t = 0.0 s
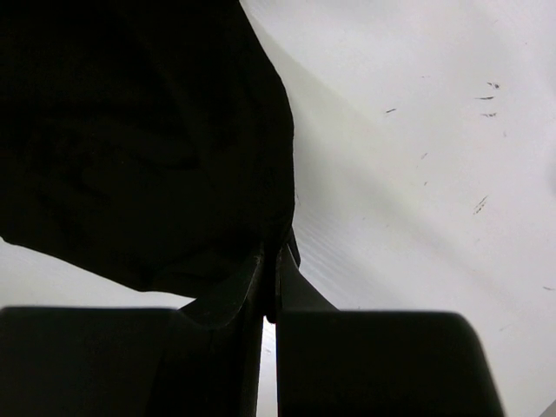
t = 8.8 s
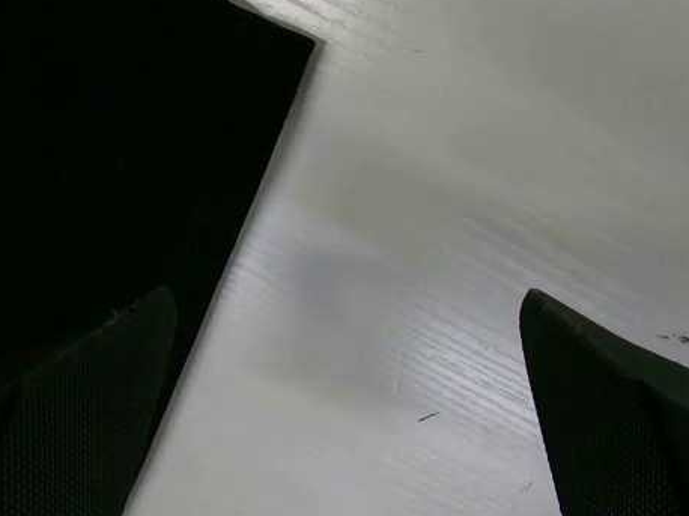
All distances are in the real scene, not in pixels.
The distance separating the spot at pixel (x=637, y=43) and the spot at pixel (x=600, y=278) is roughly 0.07 m.
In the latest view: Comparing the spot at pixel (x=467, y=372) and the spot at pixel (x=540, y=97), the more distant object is the spot at pixel (x=467, y=372).
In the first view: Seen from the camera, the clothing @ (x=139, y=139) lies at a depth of 0.23 m.
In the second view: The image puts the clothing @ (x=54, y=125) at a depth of 0.19 m.
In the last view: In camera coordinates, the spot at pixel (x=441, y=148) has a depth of 0.18 m.
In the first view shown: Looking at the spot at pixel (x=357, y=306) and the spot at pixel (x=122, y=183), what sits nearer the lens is the spot at pixel (x=122, y=183).
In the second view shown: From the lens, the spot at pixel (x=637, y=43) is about 0.16 m away.
